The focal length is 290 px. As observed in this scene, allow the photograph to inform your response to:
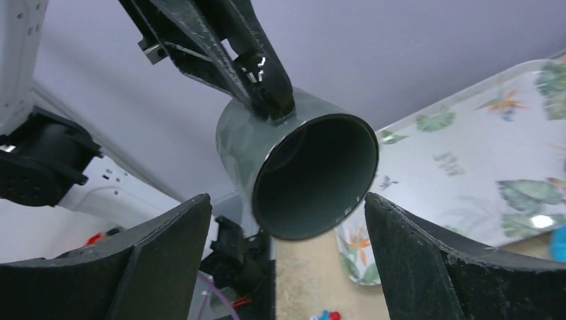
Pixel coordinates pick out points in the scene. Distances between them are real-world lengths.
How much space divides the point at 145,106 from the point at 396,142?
53.4 centimetres

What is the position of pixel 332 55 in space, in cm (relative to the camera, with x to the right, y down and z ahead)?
(8.5, -21.3, 56.6)

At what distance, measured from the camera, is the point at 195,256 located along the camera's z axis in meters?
0.13

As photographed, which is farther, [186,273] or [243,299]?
[243,299]

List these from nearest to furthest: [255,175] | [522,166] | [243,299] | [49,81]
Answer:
1. [255,175]
2. [522,166]
3. [243,299]
4. [49,81]

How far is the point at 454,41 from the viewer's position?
0.55 m

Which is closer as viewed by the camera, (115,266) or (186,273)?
(115,266)

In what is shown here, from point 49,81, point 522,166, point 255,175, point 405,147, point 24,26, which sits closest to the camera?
point 255,175

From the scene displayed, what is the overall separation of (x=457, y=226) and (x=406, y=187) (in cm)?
10.5

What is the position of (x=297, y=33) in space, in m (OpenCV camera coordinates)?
(0.017, -0.243, 0.539)

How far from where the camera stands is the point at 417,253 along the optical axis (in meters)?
0.09

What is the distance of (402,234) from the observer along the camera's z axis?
0.11m

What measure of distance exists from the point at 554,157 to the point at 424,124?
0.685ft

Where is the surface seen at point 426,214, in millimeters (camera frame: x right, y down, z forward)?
(210, 77, 440)

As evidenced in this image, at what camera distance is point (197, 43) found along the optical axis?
0.15 metres

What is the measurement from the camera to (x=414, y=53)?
0.57 metres

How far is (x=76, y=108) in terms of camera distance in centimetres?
62.6

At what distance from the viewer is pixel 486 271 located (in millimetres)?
61

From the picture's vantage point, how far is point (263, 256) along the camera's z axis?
560 mm

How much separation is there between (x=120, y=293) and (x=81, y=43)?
2.084ft

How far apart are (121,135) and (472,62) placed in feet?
2.56

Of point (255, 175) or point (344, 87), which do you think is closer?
point (255, 175)

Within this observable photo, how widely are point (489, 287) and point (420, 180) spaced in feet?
1.51
